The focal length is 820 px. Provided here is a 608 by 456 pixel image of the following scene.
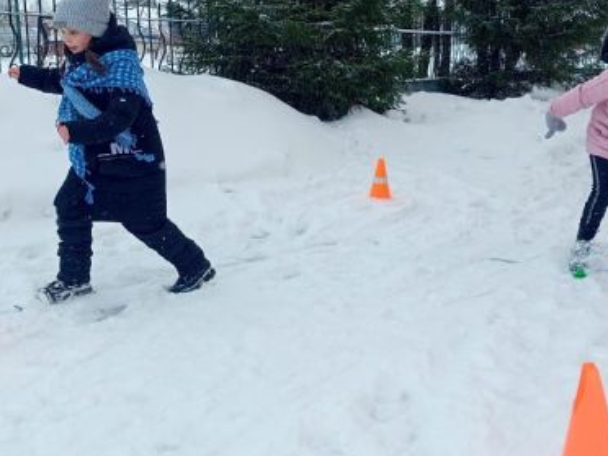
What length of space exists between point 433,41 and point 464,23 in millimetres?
724

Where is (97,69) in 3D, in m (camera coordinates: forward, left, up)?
(4.30, 1.04, 0.81)

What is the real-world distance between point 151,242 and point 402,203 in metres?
2.83

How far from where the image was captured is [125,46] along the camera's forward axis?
14.6 feet

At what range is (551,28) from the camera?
1314 centimetres

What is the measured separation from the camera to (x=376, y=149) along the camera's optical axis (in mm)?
9089

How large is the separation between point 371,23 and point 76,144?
5907 millimetres

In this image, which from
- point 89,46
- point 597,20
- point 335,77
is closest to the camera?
point 89,46

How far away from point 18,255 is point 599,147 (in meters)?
3.75

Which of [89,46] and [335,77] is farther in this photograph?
[335,77]

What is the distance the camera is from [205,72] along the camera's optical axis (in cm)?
984

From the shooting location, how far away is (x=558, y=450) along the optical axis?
286 centimetres

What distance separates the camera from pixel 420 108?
38.1 ft

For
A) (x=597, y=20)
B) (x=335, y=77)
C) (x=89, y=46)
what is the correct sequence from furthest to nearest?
(x=597, y=20) → (x=335, y=77) → (x=89, y=46)

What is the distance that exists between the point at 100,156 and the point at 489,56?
10.6 m

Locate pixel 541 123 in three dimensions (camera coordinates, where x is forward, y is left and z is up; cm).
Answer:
(1109, -329, 145)

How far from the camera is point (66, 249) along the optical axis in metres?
4.57

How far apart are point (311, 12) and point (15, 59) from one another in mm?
3294

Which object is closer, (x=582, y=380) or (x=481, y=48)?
(x=582, y=380)

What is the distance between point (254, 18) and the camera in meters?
8.98

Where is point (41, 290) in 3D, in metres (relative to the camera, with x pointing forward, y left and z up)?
(4.65, 1.43, -0.34)

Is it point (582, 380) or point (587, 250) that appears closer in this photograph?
point (582, 380)

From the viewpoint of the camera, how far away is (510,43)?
13371mm
